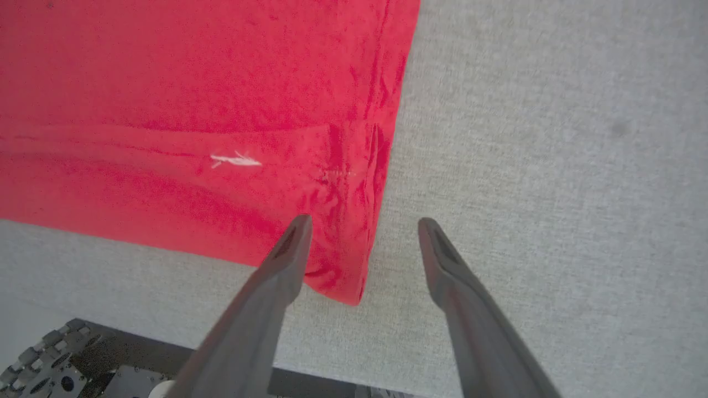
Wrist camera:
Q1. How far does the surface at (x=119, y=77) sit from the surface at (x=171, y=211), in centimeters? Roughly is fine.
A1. 9 centimeters

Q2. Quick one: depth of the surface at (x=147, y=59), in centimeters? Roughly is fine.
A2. 15 centimeters

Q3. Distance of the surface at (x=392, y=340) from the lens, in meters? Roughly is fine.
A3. 0.16 meters

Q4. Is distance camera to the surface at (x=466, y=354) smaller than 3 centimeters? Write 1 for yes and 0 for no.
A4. 0

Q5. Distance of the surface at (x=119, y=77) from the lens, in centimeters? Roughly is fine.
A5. 16 centimeters

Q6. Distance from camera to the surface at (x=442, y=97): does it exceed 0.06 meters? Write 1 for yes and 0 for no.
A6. 1

